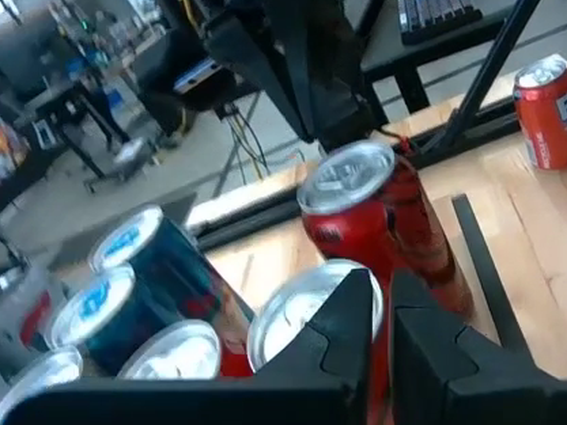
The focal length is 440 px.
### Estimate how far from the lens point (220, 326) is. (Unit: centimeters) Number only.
29.1

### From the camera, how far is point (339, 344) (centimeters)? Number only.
6.6

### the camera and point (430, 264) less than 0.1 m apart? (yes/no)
no

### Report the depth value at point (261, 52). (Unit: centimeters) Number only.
24.2

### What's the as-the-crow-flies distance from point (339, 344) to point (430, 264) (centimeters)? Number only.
17.2

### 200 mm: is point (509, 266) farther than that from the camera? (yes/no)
yes

